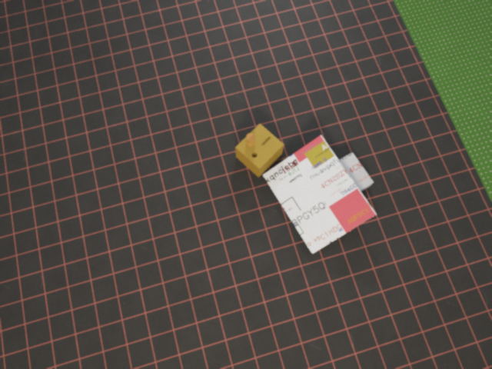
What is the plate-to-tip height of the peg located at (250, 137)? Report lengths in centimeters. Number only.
2.4
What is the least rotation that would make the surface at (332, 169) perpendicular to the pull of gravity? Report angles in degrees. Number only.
20
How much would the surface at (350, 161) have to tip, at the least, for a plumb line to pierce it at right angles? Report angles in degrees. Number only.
0
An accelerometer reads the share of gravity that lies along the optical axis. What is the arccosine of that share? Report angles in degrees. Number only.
16
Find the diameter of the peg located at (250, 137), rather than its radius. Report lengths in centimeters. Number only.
1.6
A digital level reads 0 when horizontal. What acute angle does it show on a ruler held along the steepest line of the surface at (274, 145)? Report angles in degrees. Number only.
1
